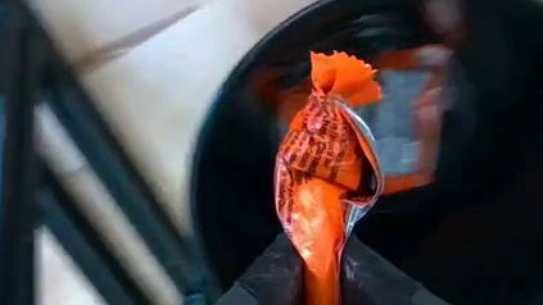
1. depth of the point at x=212, y=149
140 millimetres
2. Based on this photo, what's the distance between the point at x=3, y=191 and the point at x=154, y=76?
107 millimetres
3. Which one is farther, camera-wise: the point at x=150, y=132 or the point at x=349, y=126?
the point at x=150, y=132
4. Who's closer to the camera, the point at x=149, y=271 or the point at x=154, y=76?
the point at x=154, y=76
5. i need the depth for the point at x=207, y=87
250 millimetres
